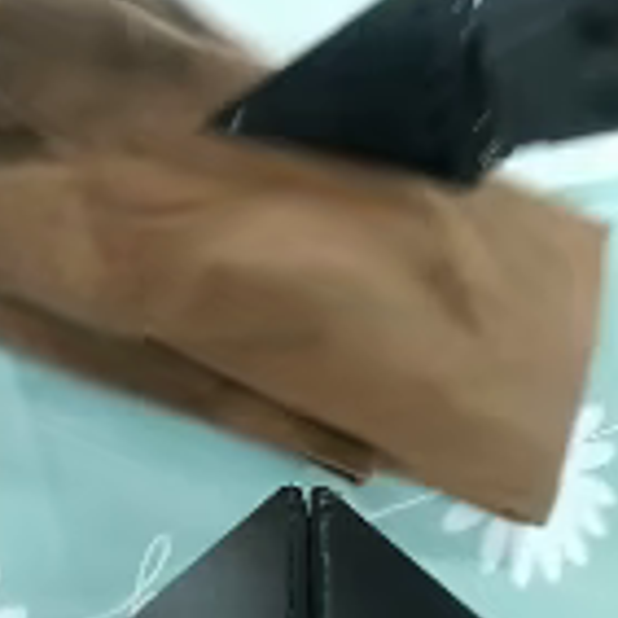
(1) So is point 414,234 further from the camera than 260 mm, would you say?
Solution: Yes
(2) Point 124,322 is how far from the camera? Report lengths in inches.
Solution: 17.0 in
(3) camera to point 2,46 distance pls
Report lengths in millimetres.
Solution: 436 mm
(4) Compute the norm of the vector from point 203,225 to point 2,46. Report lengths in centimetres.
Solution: 10.9 cm
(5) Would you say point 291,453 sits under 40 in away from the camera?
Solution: Yes
